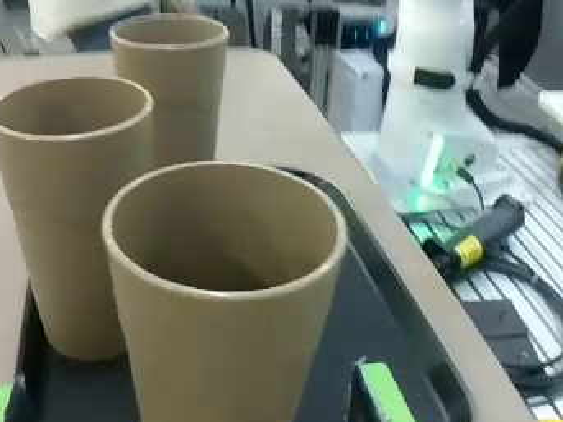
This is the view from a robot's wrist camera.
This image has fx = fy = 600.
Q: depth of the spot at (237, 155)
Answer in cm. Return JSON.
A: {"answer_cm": 59.9}
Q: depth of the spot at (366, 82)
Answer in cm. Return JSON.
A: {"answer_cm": 213.3}
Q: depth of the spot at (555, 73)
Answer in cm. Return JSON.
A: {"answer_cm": 347.1}
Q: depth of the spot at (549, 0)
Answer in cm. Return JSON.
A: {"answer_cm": 340.6}
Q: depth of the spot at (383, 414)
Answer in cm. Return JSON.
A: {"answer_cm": 12.0}
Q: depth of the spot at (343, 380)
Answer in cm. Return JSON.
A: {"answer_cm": 36.0}
